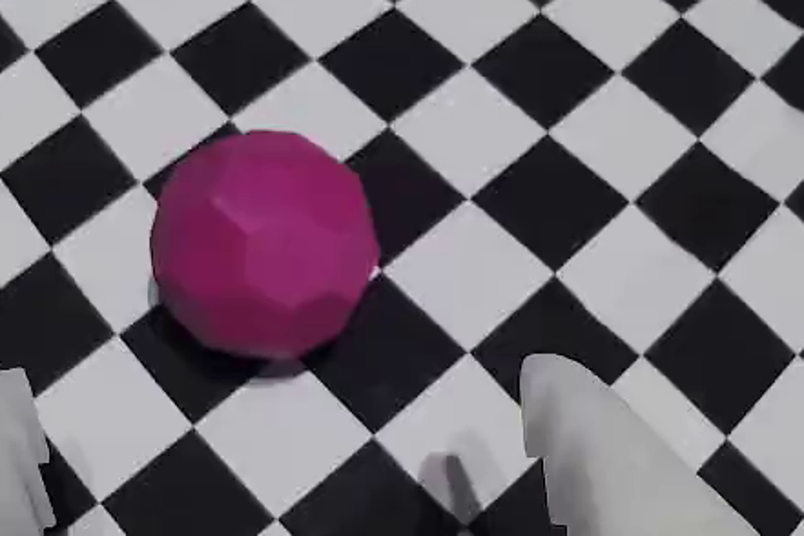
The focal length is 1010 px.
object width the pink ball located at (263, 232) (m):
0.03
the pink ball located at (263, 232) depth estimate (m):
0.13
